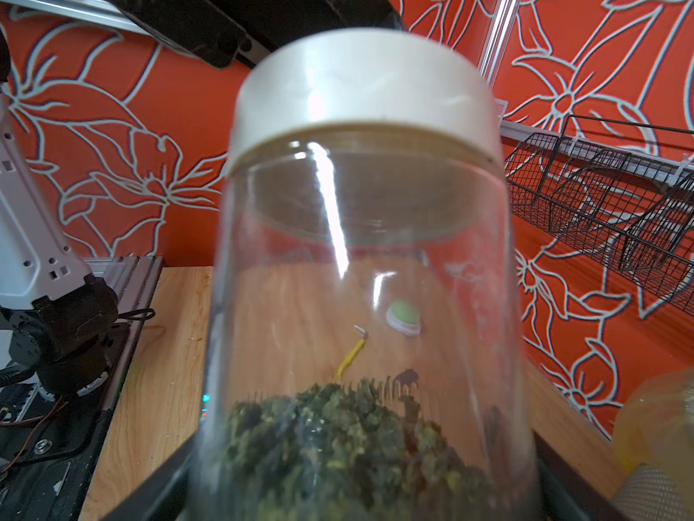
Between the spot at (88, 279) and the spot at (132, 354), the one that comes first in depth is the spot at (88, 279).
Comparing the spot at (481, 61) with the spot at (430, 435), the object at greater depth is the spot at (481, 61).
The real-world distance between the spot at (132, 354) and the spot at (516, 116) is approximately 86.7 centimeters.
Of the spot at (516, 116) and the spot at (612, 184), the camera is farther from the spot at (516, 116).
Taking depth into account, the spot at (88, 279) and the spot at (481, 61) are 86.9 centimeters apart.
